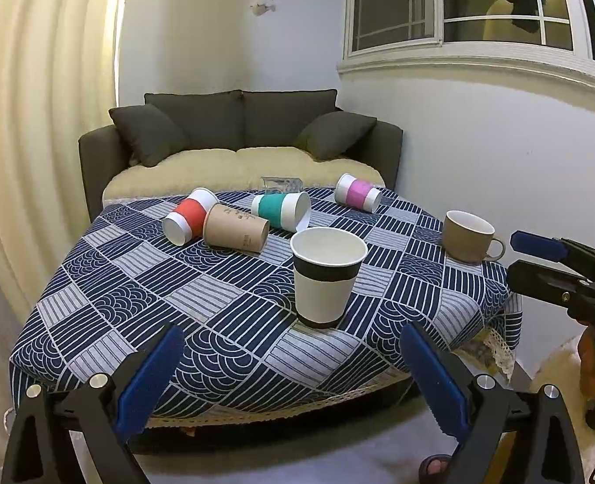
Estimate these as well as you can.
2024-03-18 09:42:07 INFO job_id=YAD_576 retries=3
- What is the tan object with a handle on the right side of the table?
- It is a mug.
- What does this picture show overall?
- A gripper's view of a room where several paper cups and a mug sit on a table with a blue and white patterned cloth, in front of a dark sofa.
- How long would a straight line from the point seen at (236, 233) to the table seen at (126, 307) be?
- 19 cm.
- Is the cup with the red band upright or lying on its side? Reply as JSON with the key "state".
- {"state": "lying on its side"}
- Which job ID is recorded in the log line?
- YAD_576
